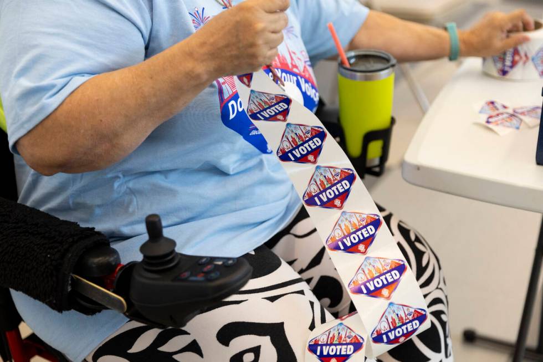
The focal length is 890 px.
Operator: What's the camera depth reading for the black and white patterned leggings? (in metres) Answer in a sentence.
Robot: The depth is 1.14 metres.
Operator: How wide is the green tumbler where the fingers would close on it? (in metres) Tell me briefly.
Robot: Around 0.08 metres across.
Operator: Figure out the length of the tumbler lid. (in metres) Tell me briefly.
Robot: Probably 0.08 metres.
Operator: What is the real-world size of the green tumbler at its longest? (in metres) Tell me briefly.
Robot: Best guess, 0.16 metres.
